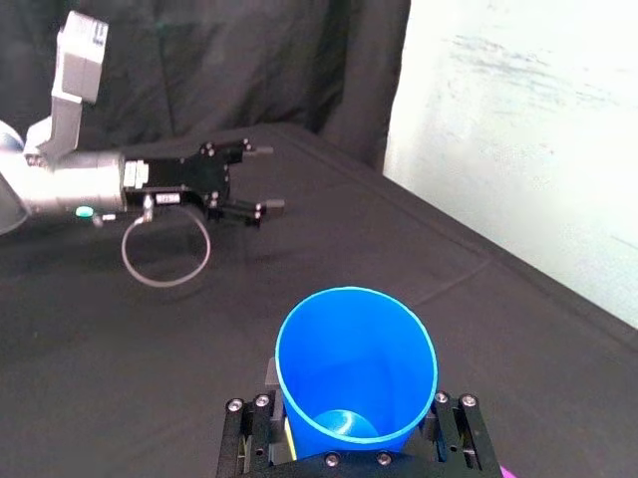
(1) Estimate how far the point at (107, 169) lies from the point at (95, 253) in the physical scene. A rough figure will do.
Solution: approximately 173 millimetres
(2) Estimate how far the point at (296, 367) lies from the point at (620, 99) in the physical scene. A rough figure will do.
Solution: approximately 685 millimetres
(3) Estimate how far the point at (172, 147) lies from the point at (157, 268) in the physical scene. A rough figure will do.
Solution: approximately 375 millimetres
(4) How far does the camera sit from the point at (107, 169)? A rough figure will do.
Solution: approximately 351 millimetres
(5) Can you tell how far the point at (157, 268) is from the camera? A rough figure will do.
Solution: approximately 464 millimetres
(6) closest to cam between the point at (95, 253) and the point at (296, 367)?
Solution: the point at (296, 367)
